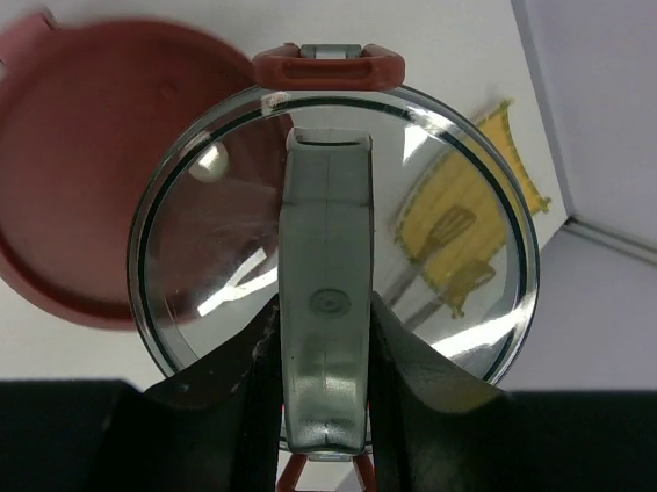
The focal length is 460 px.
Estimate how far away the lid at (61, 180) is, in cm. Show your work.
True size ≈ 12.1 cm
Endpoints: (10, 284), (141, 20)
Size in pixels = sqrt((141 - 10)^2 + (284 - 20)^2) = 295 px
Distance from the camera = focal length * true size / size in pixels = 460 * 12.1 / 295 = 18.9 cm
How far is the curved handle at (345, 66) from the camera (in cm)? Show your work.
True size ≈ 3.7 cm
Endpoints: (253, 66), (404, 66)
Size in pixels = 404 - 253 = 151 px
Distance from the camera = focal length * true size / size in pixels = 460 * 3.7 / 151 = 11.3 cm
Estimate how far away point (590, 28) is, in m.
0.492
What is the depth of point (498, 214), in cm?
15.3
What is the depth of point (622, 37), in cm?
47.4
